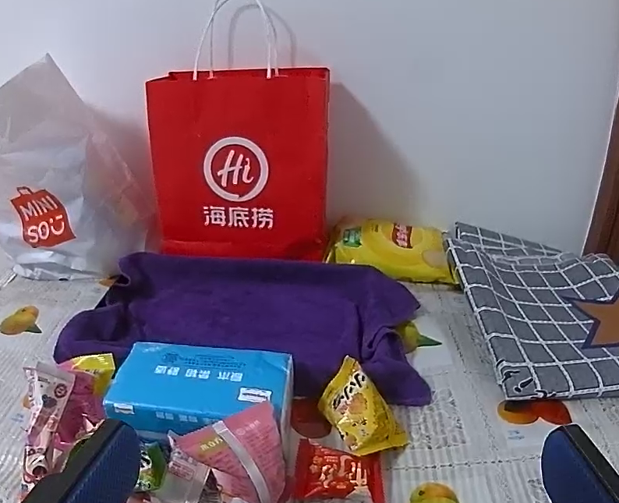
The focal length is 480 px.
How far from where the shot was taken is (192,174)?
0.60 m

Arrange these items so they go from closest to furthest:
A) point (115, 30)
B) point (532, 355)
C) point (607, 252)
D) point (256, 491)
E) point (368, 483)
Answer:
point (256, 491), point (368, 483), point (532, 355), point (115, 30), point (607, 252)

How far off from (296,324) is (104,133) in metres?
0.38

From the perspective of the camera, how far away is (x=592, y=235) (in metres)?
0.71

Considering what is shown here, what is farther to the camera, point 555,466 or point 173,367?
point 173,367

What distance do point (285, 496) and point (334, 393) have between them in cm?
10.3

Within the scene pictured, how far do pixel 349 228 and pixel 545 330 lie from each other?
305 mm

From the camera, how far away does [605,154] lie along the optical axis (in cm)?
65.3

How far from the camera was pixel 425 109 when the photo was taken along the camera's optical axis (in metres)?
0.65

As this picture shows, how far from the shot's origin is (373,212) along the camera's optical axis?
2.389 ft

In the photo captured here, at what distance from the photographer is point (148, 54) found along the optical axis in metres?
0.62

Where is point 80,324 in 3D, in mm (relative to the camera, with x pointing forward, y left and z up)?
(485, 254, -76)

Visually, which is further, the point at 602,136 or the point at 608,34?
the point at 602,136

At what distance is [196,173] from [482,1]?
45.1cm

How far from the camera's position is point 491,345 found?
1.554ft

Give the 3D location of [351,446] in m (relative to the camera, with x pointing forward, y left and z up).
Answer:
(0.362, -0.032, -0.156)

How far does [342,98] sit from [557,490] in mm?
622

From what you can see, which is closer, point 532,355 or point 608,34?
point 532,355

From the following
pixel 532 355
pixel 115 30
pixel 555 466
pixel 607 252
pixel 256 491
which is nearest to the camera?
pixel 555 466

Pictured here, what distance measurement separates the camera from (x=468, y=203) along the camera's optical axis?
0.71m

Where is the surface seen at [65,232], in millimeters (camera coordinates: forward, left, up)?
(597, 333, 32)

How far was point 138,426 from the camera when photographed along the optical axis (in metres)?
0.37

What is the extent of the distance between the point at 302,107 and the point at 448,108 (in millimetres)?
231
